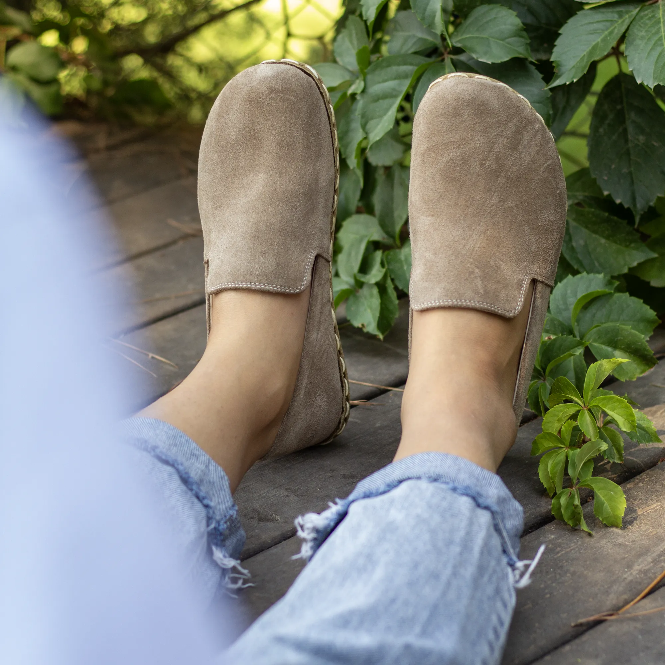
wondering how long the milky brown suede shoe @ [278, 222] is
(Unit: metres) Estimated 0.271 m.
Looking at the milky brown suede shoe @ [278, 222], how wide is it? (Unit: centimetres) 9.4 cm wide.
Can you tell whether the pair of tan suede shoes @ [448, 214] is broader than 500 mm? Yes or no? No
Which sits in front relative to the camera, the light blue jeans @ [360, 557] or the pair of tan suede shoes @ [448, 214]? The light blue jeans is nearer the lens.
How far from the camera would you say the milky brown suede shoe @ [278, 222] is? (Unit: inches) 29.8 in from the camera.
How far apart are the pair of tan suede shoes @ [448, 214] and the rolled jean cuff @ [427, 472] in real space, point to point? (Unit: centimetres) That's roughly 23.0 cm.
